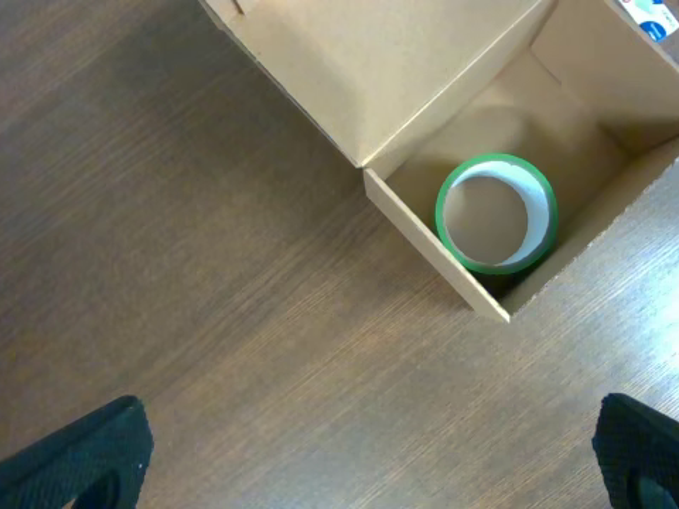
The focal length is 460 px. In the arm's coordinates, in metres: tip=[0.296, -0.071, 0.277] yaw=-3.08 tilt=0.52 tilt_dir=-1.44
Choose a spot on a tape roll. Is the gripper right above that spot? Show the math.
Tape roll: pixel (495, 211)
Going straight down, the gripper lands at: (390, 318)
Gap right in the image ≈ 0.088 m
Gap up in the image ≈ 0.091 m
Image right, in the arm's axes = (cos(yaw), sin(yaw)) = (cos(-3.08), sin(-3.08)) = (-0.998, -0.062)
Image up, in the arm's axes = (-sin(yaw), cos(yaw)) = (0.062, -0.998)
Move = gap right × image right + gap up × image up = 0.088 × (-0.998, -0.062) + 0.091 × (0.062, -0.998) = (-0.082, -0.096) m
Goal = tip + move = (0.296, -0.071) + (-0.082, -0.096) = (0.214, -0.167) m
Distance to move = √((-0.082)² + (-0.096)²) = 0.126 m
Lined up (within 0.02 m)? 0.126 ≥ 0.02, so no
